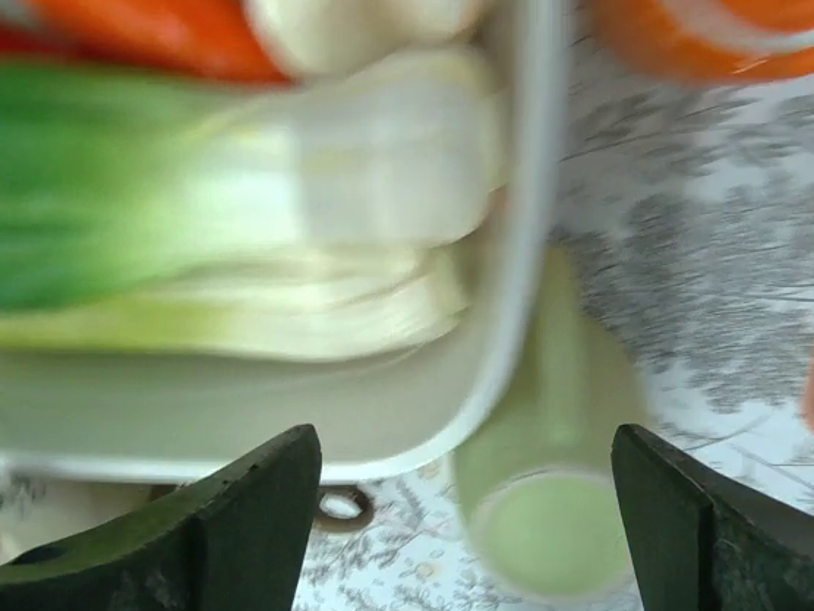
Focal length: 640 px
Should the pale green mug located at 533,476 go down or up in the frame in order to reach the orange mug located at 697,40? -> up
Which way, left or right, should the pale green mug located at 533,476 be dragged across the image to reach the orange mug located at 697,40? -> right
